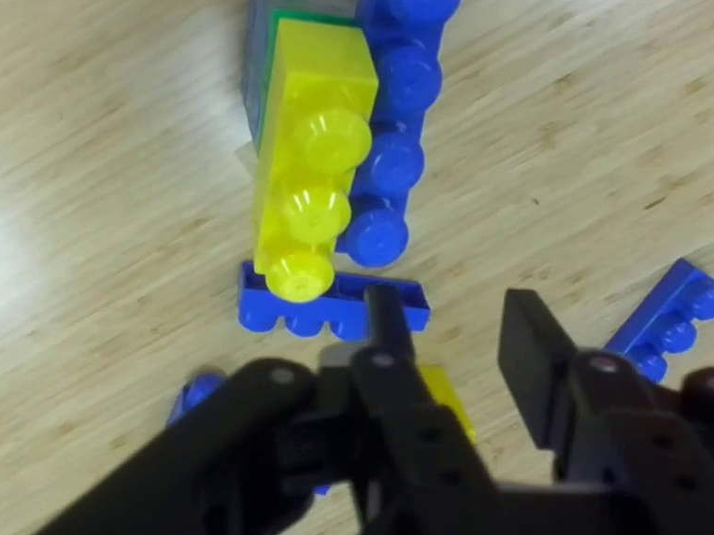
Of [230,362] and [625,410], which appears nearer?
[625,410]

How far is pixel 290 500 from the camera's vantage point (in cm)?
12.1

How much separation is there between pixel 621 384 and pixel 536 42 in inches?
13.65

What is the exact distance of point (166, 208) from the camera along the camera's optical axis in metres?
0.426

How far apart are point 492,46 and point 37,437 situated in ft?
1.336

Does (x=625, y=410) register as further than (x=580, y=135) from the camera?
No

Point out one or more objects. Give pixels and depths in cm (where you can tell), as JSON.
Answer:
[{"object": "green block", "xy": [311, 11]}, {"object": "yellow block", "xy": [309, 176], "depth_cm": 23.6}]

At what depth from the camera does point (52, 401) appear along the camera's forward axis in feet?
1.553

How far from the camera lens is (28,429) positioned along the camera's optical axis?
0.480 meters

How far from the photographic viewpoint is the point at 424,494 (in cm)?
8.6

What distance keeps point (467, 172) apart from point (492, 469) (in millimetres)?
264

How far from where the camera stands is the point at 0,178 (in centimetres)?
39.9

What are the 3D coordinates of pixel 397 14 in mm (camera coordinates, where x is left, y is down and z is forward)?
(-14, -90, 243)

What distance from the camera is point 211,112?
1.327 ft

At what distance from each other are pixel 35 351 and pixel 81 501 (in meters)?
0.407

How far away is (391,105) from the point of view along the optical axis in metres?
0.257

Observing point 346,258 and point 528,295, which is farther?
point 346,258

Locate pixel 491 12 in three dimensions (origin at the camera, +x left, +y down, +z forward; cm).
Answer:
(-8.0, -15.3, 41.0)
